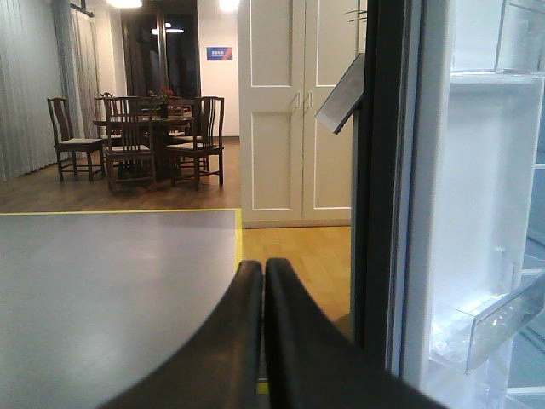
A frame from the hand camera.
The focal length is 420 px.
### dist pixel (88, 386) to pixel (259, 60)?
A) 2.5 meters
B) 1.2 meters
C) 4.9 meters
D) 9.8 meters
A

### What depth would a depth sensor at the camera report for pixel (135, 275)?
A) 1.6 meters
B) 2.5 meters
B

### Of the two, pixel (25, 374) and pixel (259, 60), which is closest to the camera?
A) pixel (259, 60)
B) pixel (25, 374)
B

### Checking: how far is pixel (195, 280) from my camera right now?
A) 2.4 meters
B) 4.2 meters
A

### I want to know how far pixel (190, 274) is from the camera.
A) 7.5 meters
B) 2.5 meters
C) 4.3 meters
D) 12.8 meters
B

